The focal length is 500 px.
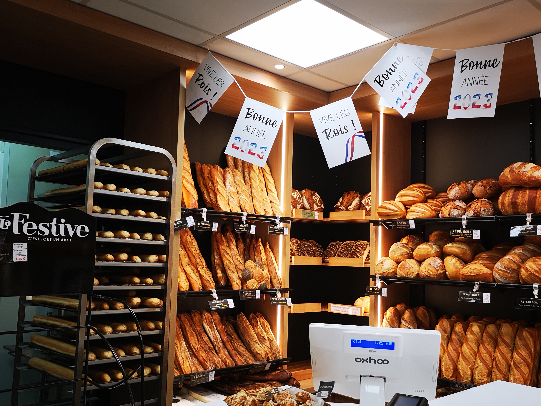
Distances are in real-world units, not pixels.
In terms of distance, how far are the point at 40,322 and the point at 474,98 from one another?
292cm

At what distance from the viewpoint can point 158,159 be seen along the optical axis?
11.1 ft

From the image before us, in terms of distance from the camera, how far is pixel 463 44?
317 cm

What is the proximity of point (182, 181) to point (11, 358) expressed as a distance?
1.96 m

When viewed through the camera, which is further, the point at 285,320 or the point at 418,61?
the point at 285,320

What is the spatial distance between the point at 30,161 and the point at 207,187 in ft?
4.75

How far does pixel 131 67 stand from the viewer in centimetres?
344

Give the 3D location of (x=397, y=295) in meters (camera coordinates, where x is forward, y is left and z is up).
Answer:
(4.15, -1.07, -0.78)

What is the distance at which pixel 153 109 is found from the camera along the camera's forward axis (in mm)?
3623

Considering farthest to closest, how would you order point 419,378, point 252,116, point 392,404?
point 252,116, point 419,378, point 392,404

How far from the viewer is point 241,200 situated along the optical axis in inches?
151

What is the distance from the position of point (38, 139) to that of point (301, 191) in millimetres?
2211

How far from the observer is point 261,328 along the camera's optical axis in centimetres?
394

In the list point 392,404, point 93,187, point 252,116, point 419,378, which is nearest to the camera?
point 392,404

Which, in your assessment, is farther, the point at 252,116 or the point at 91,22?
the point at 252,116

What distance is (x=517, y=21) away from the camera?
2.82 m

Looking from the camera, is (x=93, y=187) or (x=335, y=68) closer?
(x=93, y=187)

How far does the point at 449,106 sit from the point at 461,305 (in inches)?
69.0

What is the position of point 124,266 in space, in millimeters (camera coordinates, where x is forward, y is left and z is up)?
(3212, 940, -411)

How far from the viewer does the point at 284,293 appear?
12.9 feet

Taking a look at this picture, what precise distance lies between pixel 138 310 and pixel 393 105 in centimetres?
202

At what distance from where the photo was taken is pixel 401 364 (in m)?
1.82

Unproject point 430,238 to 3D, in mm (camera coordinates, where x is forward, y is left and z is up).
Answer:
(3832, -1239, -280)
